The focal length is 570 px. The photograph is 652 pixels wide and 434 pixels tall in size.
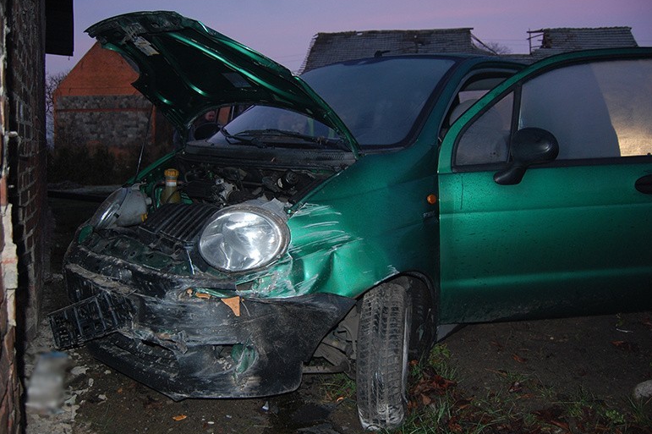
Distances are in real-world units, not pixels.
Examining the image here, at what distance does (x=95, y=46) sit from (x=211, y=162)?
20499mm

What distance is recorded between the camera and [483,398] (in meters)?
3.02

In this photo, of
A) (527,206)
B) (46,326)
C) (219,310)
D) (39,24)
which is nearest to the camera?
(219,310)

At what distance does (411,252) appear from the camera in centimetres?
271

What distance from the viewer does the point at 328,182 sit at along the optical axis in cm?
265

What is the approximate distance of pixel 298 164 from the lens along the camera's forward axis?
2919 millimetres

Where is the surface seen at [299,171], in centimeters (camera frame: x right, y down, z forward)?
(-14, -24, 295)

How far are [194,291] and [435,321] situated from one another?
1.32 metres

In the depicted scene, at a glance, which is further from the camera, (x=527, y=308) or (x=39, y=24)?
(x=39, y=24)

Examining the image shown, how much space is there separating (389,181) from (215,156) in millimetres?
1095

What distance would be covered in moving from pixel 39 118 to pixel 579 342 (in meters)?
4.55

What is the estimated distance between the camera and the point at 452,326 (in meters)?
3.37

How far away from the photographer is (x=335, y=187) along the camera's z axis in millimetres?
2622

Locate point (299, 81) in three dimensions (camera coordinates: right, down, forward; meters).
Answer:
(-0.12, -0.62, 2.64)

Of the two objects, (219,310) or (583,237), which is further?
(583,237)

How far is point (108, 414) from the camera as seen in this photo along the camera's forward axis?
2826 millimetres

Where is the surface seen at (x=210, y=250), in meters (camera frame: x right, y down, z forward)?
(-0.50, 0.15, 2.46)

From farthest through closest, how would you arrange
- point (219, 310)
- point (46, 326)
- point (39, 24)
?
point (39, 24)
point (46, 326)
point (219, 310)

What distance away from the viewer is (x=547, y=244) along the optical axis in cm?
304

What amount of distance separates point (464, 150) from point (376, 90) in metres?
0.72

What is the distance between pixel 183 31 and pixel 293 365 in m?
1.57

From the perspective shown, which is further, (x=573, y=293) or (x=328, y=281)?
(x=573, y=293)

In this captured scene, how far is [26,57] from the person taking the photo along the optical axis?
3.68 metres
